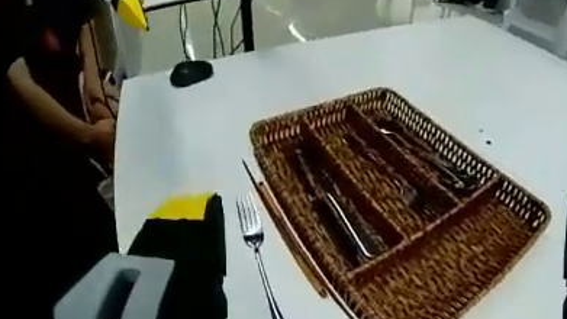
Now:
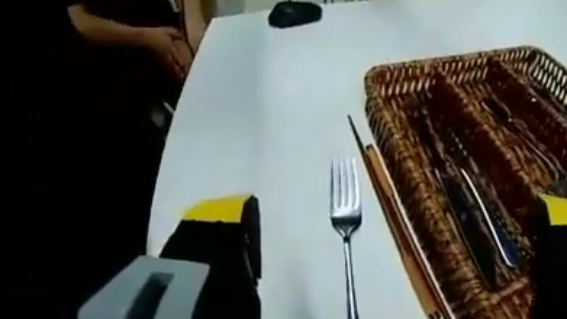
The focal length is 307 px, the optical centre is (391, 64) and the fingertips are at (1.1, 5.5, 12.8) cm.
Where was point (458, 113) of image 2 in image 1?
[321, 151]
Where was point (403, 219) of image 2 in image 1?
[291, 232]
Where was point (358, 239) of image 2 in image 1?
[263, 249]
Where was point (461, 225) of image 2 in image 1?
[330, 231]
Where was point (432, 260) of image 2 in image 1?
[314, 256]
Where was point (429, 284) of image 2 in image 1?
[315, 273]
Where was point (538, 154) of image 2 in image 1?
[387, 175]
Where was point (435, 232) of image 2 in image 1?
[311, 238]
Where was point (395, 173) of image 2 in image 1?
[279, 200]
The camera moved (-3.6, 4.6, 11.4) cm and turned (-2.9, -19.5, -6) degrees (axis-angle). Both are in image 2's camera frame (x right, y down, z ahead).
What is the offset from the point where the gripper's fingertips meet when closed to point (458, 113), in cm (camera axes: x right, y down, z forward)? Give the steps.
Match in image 1: (321, 151)
Lens distortion: too large to triangulate
Depth ≈ 30.8 cm
Right of the camera ≈ 7.0 cm
Down from the camera ≈ 5.1 cm
From the fingertips = (right, down, depth) - fingertips = (7.0, 5.1, 30.8) - (1.1, 5.5, 12.8) = (5.9, -0.4, 18.0) cm
Would closing now pinch that exact spot? no
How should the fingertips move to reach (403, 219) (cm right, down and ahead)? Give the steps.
Match in image 1: (291, 232)
Lens distortion: too large to triangulate
Depth ≈ 23.1 cm
Right of the camera ≈ 1.1 cm
Down from the camera ≈ 12.9 cm
From the fingertips = (right, down, depth) - fingertips = (1.1, 12.9, 23.1) - (1.1, 5.5, 12.8) = (0.0, 7.4, 10.3) cm
Would closing now pinch that exact spot? no
